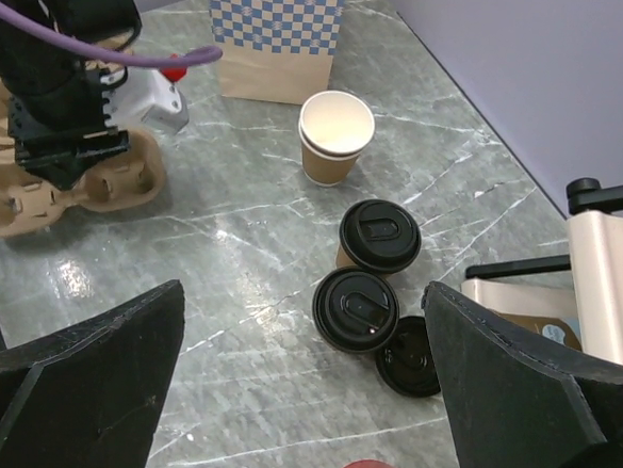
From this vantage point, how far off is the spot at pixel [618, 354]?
Around 291 mm.

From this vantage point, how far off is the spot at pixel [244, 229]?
Around 541 mm.

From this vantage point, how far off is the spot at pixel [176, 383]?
Around 464 mm.

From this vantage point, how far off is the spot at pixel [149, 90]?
Around 383 mm.

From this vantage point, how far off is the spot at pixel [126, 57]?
Around 312 mm.

